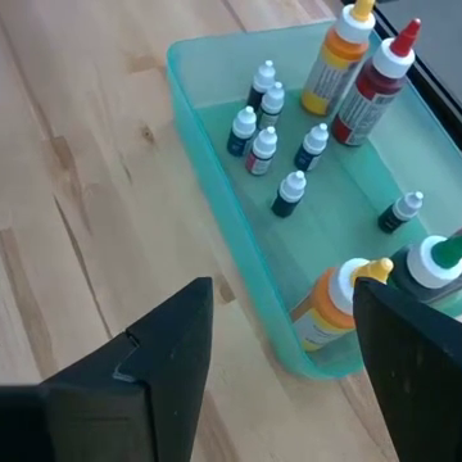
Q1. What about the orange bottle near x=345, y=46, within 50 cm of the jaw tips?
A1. yes

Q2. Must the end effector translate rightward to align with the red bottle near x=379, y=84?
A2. yes

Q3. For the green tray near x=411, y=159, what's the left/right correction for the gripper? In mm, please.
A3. right 126 mm

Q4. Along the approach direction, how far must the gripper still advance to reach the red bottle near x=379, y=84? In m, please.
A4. 0.237 m

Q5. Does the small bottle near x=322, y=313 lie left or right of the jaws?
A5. right

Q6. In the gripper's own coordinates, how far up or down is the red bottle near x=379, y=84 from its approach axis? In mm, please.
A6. up 49 mm

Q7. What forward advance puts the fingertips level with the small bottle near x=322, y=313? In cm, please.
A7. 9.4 cm

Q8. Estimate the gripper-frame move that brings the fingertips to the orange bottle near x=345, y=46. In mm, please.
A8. right 58 mm / up 76 mm / forward 252 mm

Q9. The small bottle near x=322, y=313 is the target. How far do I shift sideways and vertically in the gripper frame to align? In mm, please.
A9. right 24 mm / down 62 mm

